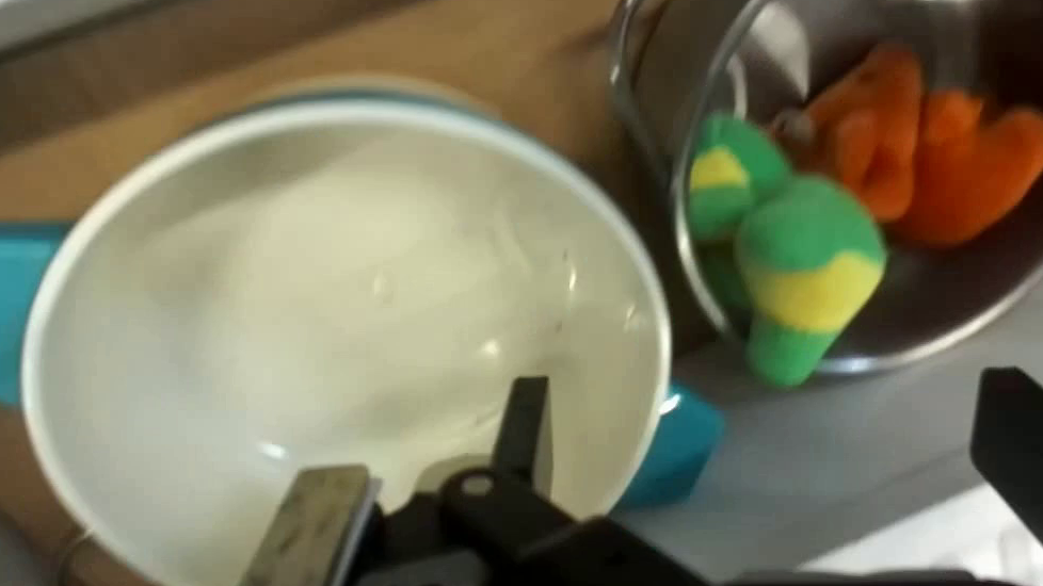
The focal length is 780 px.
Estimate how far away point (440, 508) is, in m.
0.111
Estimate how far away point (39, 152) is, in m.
0.179
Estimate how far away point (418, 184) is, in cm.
19.8
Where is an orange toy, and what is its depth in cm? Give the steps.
Location: (982, 160)
Edges: (958, 244), (993, 121)
Size in pixels = sqrt((993 - 958)^2 + (244 - 121)^2) = 128 px
Actual size: about 3.3 cm
Distance = focal length * actual size / size in pixels = 780 * 3.3 / 128 = 20.1 cm
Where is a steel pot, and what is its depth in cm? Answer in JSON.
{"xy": [1010, 5], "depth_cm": 19.2}
